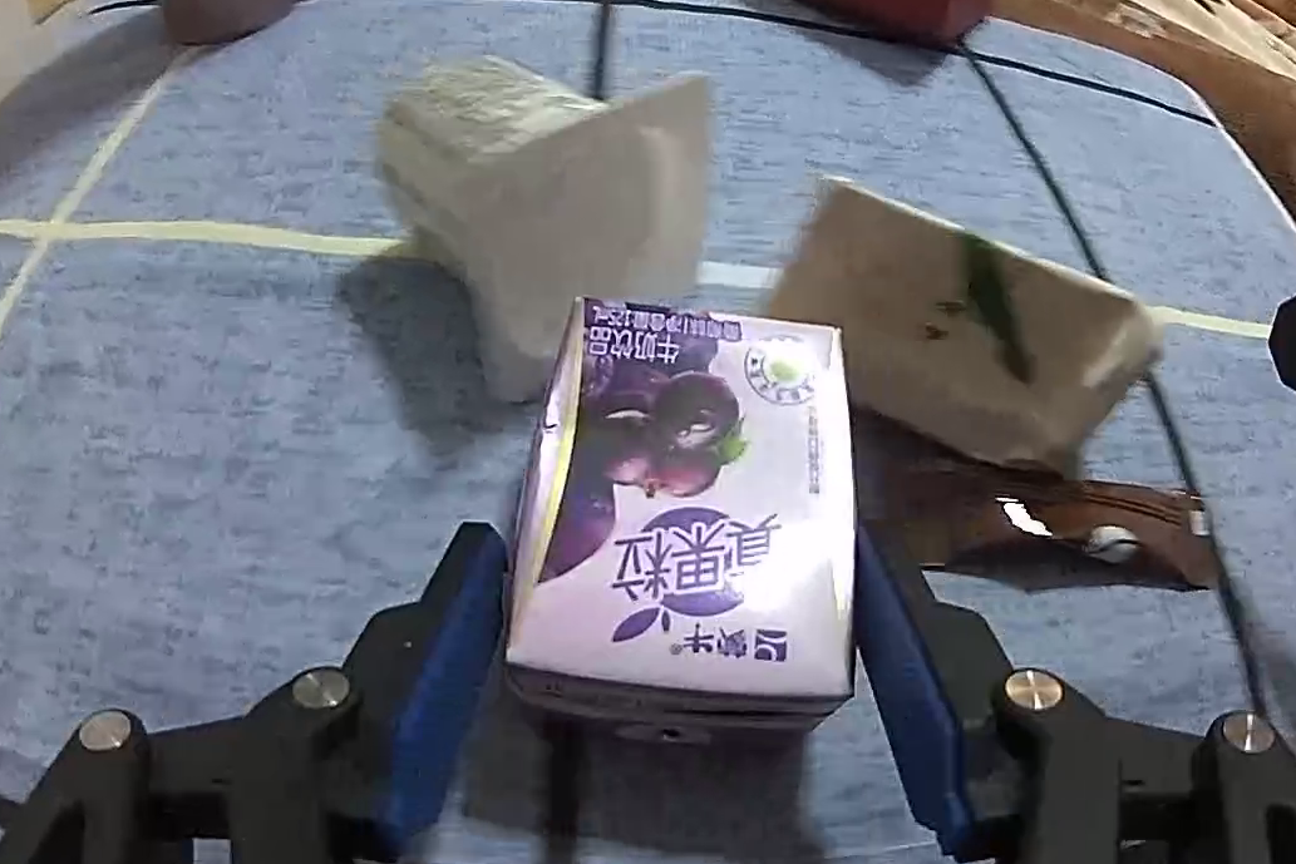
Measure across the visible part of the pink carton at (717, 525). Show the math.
Physical span ≈ 4.9 cm
Edge pixels: (522, 508), (853, 538)
Span in the image = √((853 − 522)² + (538 − 508)²) = 332 px
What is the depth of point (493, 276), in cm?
13.9
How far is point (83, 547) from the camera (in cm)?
12.1
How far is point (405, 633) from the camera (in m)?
0.09
